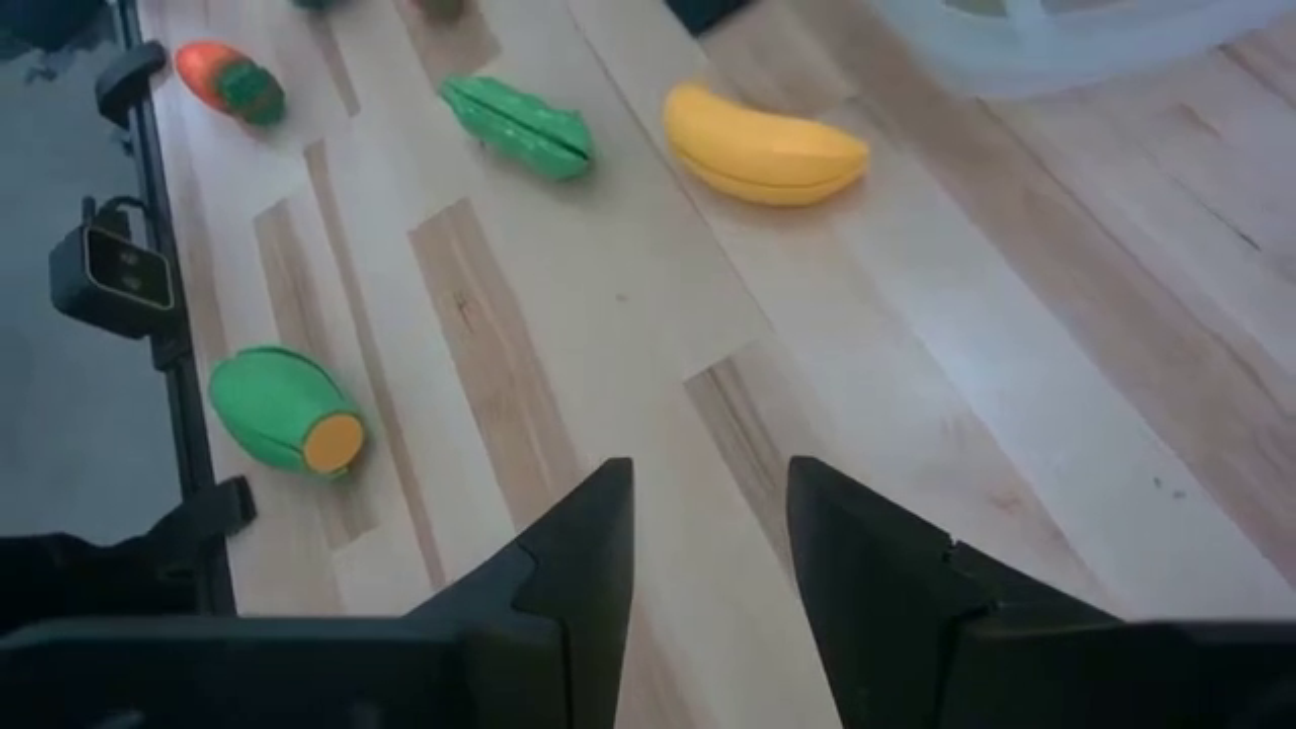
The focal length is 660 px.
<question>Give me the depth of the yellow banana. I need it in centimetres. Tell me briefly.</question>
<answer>Depth: 26.3 cm.</answer>
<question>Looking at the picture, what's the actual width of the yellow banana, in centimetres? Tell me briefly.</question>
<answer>3.5 cm, roughly.</answer>
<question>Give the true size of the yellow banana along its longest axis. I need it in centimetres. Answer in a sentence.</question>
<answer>I make the yellow banana about 8.3 cm.</answer>
